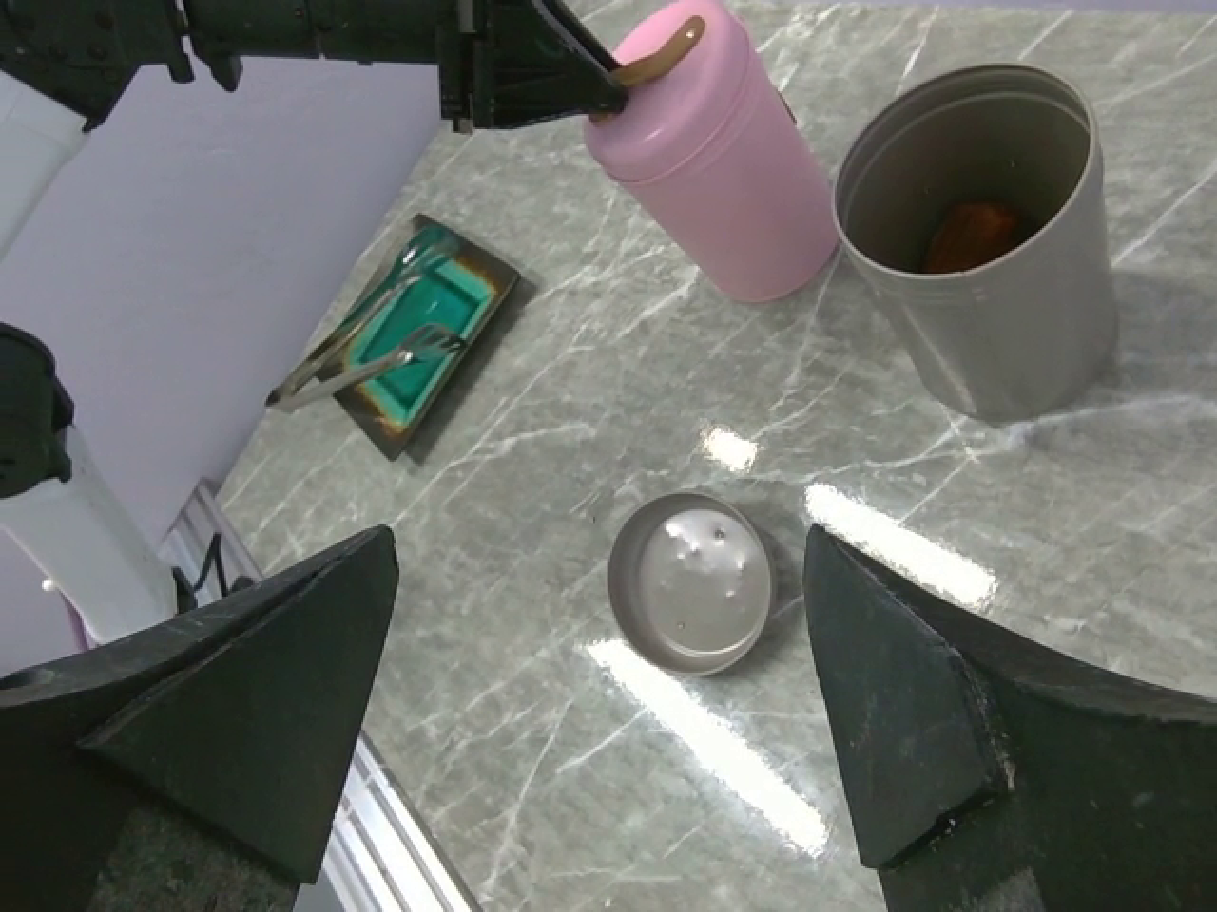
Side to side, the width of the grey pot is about 10.5 centimetres.
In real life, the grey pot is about 18.2 centimetres long.
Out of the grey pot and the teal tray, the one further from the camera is the teal tray.
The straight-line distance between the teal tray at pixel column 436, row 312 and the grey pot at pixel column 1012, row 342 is 53.9 centimetres.
